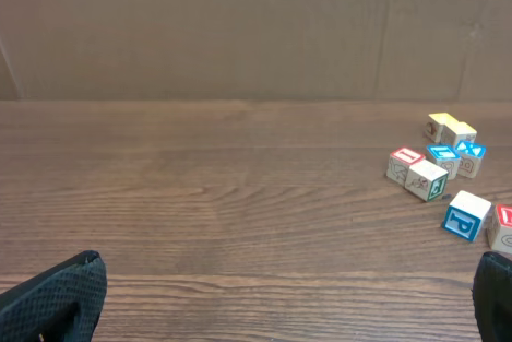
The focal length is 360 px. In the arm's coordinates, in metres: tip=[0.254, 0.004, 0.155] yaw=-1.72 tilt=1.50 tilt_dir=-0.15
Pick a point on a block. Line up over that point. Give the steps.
Block: at (468, 209)
Spot straight below the gripper: below the picture
Error right in the picture ≈ 0.172 m
Error up in the picture ≈ 0.186 m
Picture right, in the arm's axes = (cos(yaw), sin(yaw)) = (cos(-1.72), sin(-1.72)) = (-0.149, -0.989)
Picture up, in the arm's axes = (-sin(yaw), cos(yaw)) = (0.989, -0.149)
Move = error right × picture right + error up × picture up = 0.172 × (-0.149, -0.989) + 0.186 × (0.989, -0.149) = (0.158, -0.198) m
New position = tip + move = (0.254, 0.004) + (0.158, -0.198) = (0.412, -0.194) m
Length of the move = √(0.158² + (-0.198)²) = 0.253 m
Lined up already (within 0.02 m)? 0.253 ≥ 0.02, so no
